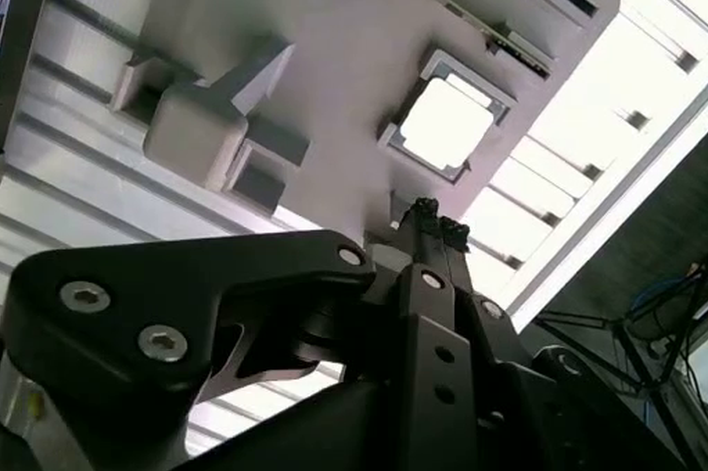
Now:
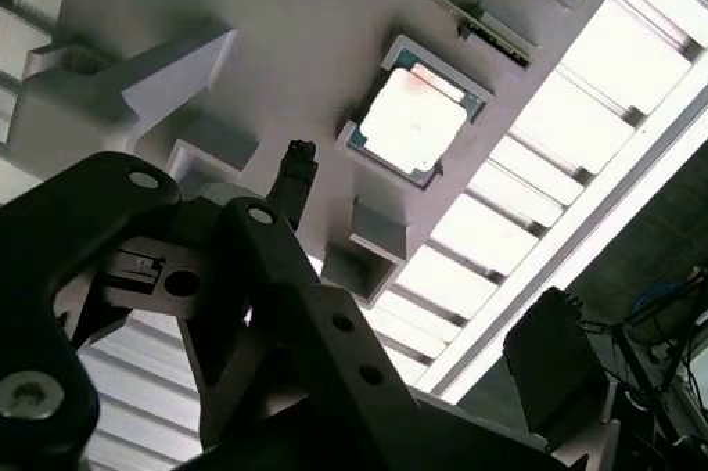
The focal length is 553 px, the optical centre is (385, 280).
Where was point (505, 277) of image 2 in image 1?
[521, 263]
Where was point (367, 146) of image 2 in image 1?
[406, 145]
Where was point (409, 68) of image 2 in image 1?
[444, 78]
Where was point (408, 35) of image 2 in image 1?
[444, 50]
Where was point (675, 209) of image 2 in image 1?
[673, 208]
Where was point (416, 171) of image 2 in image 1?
[448, 167]
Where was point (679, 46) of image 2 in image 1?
[676, 58]
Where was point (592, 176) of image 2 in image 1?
[600, 172]
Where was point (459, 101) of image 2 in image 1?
[487, 107]
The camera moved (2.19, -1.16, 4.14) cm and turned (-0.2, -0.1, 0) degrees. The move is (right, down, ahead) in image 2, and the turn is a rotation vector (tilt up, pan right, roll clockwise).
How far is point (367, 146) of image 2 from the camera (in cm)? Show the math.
Same point in image 1: (406, 145)
Lens distortion: small
Corrected for the turn = (406, 145) rotated by (0.2, 0.1, 0) degrees = (407, 143)
Parallax in x = 407 − 367 = 40 px
Pixels from centre = 407 − 385 = 22 px
Depth = (focal length × move right − pixels from centre × move ahead) ÷ parallax = (553 × 2.19 − 22 × 4.14) ÷ 40 = (1211.07 − 91.08) ÷ 40 = 1119.99 ÷ 40 = 28.0 cm
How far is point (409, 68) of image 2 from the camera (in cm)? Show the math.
Same point in image 1: (444, 78)
Lens distortion: small
Corrected for the turn = (444, 78) rotated by (0.2, 0.1, 0) degrees = (445, 76)
Parallax in x = 445 − 409 = 36 px
Pixels from centre = 445 − 385 = 60 px
Depth = (focal length × move right − pixels from centre × move ahead) ÷ parallax = (553 × 2.19 − 60 × 4.14) ÷ 36 = (1211.07 − 248.4) ÷ 36 = 962.67 ÷ 36 = 26.7 cm
